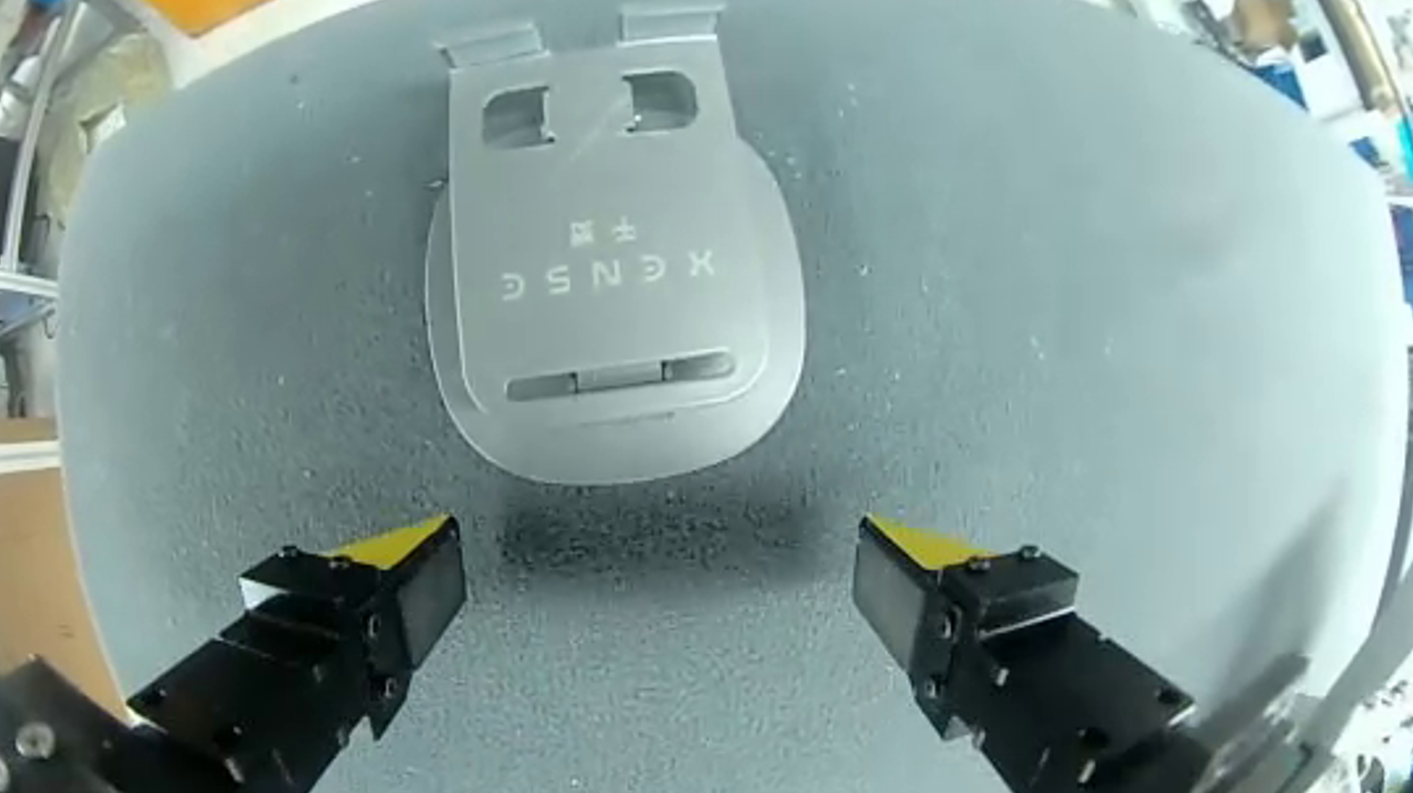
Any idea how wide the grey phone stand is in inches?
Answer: 3.4 inches
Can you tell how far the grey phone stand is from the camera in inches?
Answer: 4.1 inches
